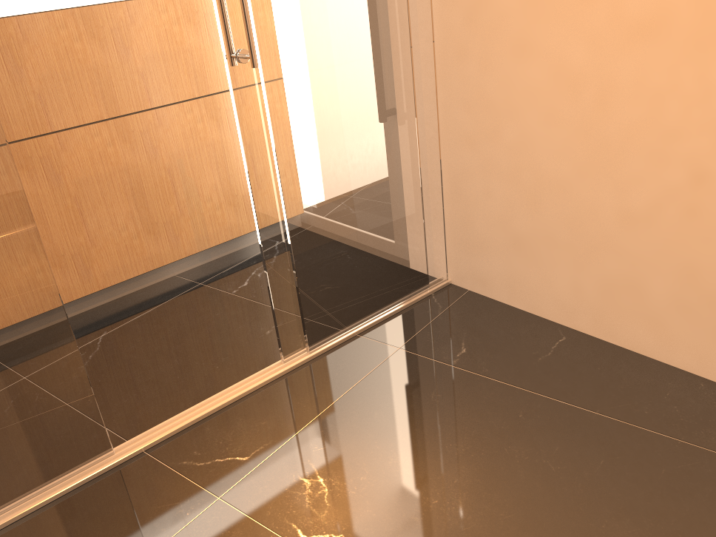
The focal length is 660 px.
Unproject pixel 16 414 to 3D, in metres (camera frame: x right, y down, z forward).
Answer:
(-1.08, 0.46, 2.07)

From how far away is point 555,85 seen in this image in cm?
242

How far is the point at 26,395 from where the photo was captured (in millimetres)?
2077

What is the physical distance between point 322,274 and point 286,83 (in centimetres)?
78

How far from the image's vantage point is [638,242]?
239cm

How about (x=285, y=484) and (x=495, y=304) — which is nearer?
(x=285, y=484)

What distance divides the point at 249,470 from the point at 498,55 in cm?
180

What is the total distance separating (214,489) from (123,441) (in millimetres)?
493

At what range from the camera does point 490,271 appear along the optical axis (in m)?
3.03

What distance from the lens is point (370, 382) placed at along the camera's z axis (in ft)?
8.50

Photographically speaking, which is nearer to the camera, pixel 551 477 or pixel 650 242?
pixel 551 477

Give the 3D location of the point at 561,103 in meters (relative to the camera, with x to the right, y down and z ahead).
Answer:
(0.75, -0.61, 2.43)

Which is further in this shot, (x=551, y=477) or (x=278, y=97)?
(x=278, y=97)

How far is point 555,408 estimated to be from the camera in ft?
7.63

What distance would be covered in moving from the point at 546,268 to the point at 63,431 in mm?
1947

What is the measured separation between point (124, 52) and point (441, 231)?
176 centimetres

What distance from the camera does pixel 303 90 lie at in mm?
2415

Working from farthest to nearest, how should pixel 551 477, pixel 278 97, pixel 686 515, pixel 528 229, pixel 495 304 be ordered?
pixel 495 304
pixel 528 229
pixel 278 97
pixel 551 477
pixel 686 515

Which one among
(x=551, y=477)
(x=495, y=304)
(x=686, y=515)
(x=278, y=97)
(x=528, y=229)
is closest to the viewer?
(x=686, y=515)

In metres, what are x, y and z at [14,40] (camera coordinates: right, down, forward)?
(-1.50, -0.99, 2.85)

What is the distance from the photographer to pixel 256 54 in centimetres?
220

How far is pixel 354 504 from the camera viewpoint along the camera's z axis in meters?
2.03

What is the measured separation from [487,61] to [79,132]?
192 cm
